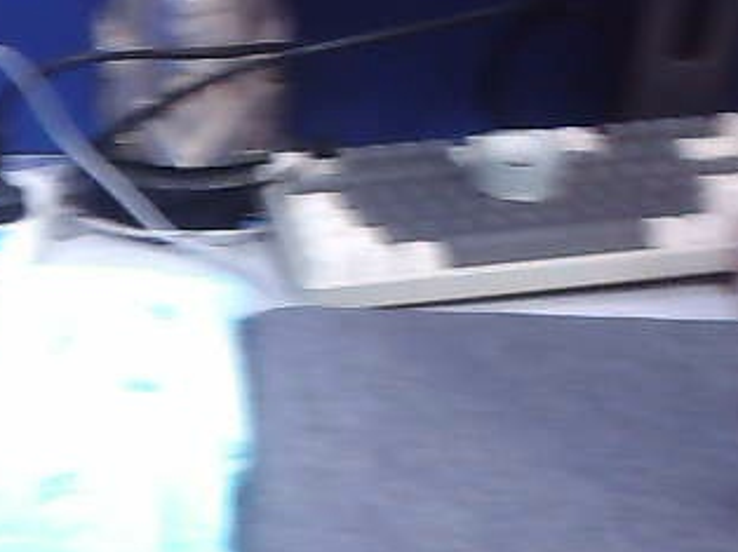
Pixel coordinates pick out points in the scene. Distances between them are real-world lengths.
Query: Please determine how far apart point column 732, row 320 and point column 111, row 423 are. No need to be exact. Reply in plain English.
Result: Best guess: 314 mm.
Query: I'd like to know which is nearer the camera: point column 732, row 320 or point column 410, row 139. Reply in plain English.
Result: I'd say point column 732, row 320.
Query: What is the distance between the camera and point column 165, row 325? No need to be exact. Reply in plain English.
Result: Approximately 445 mm.
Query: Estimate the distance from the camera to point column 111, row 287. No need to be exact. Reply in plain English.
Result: 474 mm from the camera.
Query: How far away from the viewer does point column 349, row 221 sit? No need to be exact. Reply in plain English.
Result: Maybe 599 mm.
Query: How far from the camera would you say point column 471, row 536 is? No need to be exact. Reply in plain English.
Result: I'd estimate 369 mm.
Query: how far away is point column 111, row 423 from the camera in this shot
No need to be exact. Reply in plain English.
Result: Looks like 370 mm.
